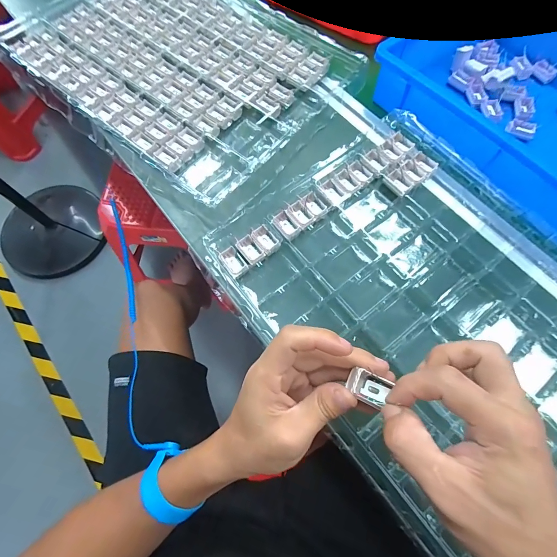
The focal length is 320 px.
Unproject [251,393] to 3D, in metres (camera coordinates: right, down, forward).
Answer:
(-0.020, 0.083, 0.228)

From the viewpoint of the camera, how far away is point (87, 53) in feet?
1.61

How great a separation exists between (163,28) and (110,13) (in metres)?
0.10

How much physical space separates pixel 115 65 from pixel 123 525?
1.967 ft

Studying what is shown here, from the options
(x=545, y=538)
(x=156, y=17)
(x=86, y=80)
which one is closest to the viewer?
(x=545, y=538)

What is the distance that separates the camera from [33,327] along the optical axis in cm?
106.4

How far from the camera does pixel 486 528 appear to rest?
0.553 ft

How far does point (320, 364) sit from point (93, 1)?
2.346ft

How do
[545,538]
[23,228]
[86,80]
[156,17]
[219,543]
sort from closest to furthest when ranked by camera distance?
[545,538]
[219,543]
[86,80]
[156,17]
[23,228]

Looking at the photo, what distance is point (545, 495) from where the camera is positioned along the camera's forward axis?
0.17 meters

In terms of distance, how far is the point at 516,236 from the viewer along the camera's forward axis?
40.6 cm

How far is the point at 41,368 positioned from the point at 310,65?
1186mm

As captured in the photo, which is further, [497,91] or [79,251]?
[79,251]

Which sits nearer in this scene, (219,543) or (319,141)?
(219,543)

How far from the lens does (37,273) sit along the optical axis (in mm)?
1081

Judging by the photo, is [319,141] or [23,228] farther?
[23,228]

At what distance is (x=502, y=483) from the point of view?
0.563ft

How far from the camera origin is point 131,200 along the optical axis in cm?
73.0

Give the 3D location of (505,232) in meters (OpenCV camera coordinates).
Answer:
(0.279, -0.057, 0.411)

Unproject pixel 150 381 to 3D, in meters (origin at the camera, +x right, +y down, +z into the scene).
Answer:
(-0.188, 0.150, 0.448)

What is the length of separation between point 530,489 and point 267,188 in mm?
378

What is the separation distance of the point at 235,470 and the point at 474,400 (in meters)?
0.17

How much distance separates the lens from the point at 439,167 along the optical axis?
0.44 metres
